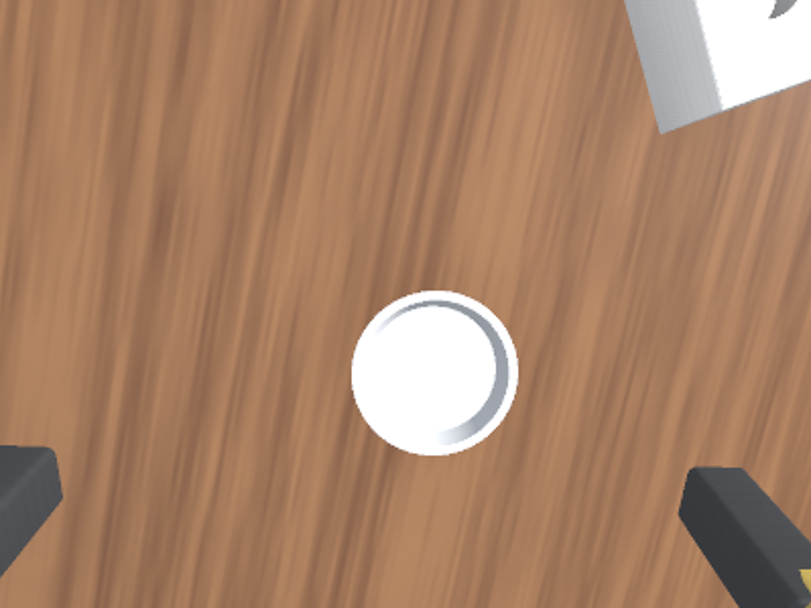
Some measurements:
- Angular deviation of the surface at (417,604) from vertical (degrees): 90
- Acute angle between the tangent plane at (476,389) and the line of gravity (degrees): 89
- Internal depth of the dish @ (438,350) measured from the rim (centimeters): 0.9
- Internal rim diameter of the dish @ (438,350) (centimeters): 4.9
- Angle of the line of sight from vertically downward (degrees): 6
